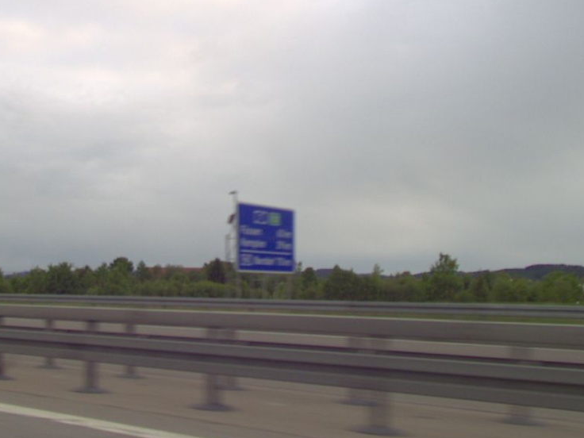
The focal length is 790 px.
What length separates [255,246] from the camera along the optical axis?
29.8m

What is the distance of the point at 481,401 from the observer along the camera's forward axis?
659 cm

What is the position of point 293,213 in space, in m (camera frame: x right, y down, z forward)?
(0.02, -0.23, 32.14)

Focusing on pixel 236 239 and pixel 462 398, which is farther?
pixel 236 239

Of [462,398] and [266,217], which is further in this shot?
[266,217]

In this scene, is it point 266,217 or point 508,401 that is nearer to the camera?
point 508,401

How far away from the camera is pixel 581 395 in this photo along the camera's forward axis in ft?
20.8

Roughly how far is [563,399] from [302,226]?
25.2 m

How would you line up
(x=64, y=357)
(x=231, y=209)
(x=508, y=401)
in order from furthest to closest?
1. (x=231, y=209)
2. (x=64, y=357)
3. (x=508, y=401)

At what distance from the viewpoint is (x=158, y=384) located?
12.0m

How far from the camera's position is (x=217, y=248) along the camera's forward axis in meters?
29.6

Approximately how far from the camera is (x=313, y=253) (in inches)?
1253

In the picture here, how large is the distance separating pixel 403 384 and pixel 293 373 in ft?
3.65

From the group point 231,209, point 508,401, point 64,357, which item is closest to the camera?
point 508,401

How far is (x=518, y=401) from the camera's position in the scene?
649cm

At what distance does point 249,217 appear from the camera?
29573 millimetres

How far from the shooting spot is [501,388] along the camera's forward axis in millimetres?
6668

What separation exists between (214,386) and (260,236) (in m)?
18.1

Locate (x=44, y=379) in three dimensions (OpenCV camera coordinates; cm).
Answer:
(-378, 238, 1161)

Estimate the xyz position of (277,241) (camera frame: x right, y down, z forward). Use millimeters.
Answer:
(-626, 855, 31012)

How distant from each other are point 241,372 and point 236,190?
21805 mm

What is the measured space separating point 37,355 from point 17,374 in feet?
10.2

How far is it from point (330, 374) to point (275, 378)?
1.79ft
